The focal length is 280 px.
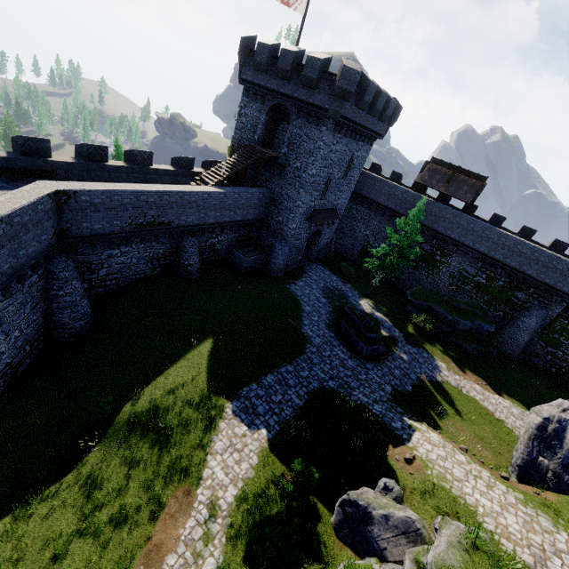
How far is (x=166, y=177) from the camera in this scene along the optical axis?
21750 mm

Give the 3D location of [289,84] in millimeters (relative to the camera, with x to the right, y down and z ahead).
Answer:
(383, -15712, 22297)

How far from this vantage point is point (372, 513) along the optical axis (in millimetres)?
10516

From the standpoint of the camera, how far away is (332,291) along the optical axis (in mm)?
28453

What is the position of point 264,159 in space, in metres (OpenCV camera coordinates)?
(-1.79, -11.20, 25.50)

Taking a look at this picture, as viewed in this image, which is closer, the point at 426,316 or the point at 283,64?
the point at 283,64

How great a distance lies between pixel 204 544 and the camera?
982cm

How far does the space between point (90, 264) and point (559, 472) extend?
26.3 m

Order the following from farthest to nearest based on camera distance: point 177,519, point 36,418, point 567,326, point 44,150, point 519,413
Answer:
point 567,326 > point 519,413 > point 44,150 > point 36,418 > point 177,519

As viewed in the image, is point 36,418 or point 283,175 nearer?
point 36,418

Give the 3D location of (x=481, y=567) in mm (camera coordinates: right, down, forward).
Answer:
(5608, 8064, 8102)

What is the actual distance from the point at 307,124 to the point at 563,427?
79.8 ft

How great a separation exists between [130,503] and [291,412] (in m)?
7.75

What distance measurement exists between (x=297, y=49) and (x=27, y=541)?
100 ft

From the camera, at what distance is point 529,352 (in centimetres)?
2925

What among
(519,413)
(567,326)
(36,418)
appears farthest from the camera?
(567,326)

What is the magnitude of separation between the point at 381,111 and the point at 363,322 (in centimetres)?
1885

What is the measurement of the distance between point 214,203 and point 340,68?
1285 cm

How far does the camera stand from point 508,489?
468 inches

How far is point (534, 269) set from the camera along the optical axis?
27.0 meters

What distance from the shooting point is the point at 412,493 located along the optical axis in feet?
37.9

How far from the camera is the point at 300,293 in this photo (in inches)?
1013

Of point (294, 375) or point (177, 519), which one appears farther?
point (294, 375)
